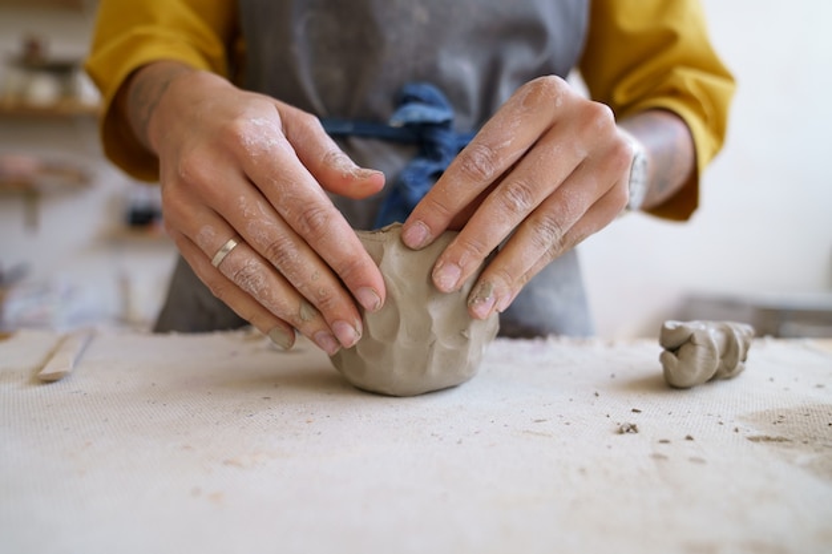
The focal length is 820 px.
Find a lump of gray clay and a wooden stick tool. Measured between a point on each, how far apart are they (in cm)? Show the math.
Lump of gray clay: at (414, 324), depth ≈ 45.2 cm
Wooden stick tool: at (65, 355), depth ≈ 51.1 cm
Gap across the image ≈ 21.9 cm
Depth gap = 51.1 − 45.2 = 5.9 cm
Total distance = √(gap across the image² + depth gap²) = √(21.9² + 5.9²) = 22.7 cm
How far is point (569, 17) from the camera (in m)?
0.637
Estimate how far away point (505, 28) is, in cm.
61.9
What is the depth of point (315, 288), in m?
0.431
